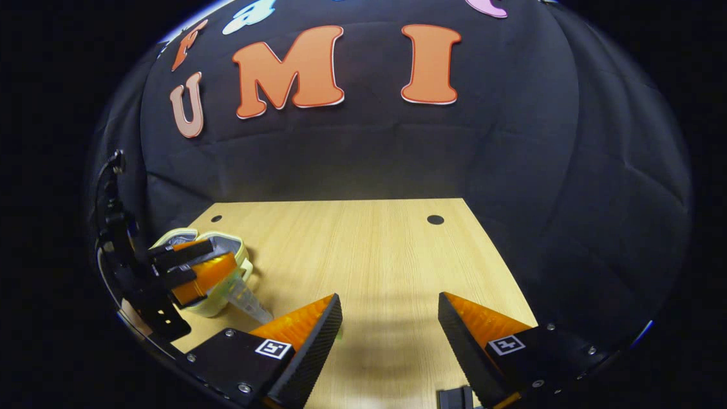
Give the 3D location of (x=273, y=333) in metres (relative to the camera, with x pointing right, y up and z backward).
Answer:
(-0.055, -0.084, -0.090)

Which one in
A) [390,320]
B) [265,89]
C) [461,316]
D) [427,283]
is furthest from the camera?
[265,89]

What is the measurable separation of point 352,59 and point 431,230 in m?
0.601

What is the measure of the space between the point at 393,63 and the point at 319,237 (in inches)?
23.50

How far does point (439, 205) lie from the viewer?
69.6 cm

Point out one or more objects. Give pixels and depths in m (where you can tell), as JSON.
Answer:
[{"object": "light wooden table", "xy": [369, 259], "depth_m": 0.490}, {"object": "translucent tube", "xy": [248, 302]}, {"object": "small black clip", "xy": [454, 399]}, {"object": "suitcase", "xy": [228, 246], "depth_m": 0.503}]

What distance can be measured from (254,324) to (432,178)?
707 mm

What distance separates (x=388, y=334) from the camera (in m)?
0.302

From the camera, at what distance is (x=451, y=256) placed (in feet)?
1.533

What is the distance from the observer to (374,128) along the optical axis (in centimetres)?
57.9

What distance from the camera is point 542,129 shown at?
0.413 m

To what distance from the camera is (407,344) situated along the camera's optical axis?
0.277 metres

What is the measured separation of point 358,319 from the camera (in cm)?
33.9

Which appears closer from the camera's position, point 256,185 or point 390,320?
point 390,320

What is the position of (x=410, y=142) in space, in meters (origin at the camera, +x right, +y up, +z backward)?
(0.141, 0.219, -0.599)

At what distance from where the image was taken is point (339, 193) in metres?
0.750

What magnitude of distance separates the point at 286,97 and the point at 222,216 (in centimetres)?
58.3

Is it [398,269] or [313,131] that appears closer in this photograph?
[398,269]
